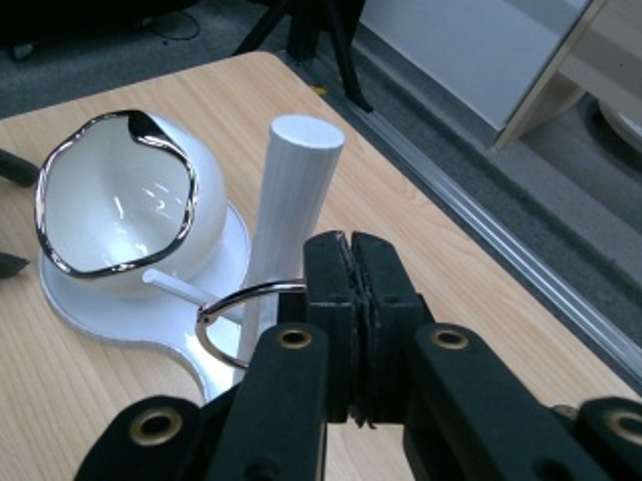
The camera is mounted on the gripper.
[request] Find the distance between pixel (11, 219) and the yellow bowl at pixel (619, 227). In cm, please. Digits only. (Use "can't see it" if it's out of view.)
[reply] can't see it
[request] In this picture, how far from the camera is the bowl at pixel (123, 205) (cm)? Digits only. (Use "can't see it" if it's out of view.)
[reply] 35.2
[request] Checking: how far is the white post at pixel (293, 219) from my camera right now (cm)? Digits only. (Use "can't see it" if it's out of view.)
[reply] 13.2
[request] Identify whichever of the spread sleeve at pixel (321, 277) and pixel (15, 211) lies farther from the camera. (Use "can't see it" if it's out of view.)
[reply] can't see it
